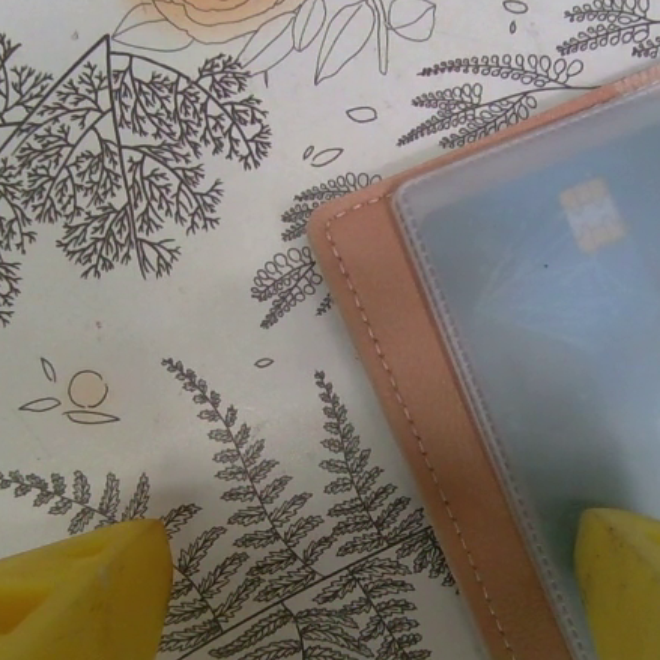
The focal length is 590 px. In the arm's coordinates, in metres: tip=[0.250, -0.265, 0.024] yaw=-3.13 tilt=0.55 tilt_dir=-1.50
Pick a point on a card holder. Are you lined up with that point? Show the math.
Card holder: pixel (394, 360)
Spot straight below the gripper: (374, 529)
Gap right in the image ≈ 0.004 m
Gap up in the image ≈ 0.029 m
Image right, in the arm's axes = (cos(yaw), sin(yaw)) = (cos(-3.13), sin(-3.13)) = (-1.000, -0.012)
Image up, in the arm's axes = (-sin(yaw), cos(yaw)) = (0.012, -1.000)
Move = gap right × image right + gap up × image up = 0.004 × (-1.000, -0.012) + 0.029 × (0.012, -1.000) = (-0.004, -0.029) m
Goal = tip + move = (0.250, -0.265) + (-0.004, -0.029) = (0.246, -0.294) m
Distance to move = √((-0.004)² + (-0.029)²) = 0.029 m
Lined up (within 0.02 m)? 0.029 ≥ 0.02, so no
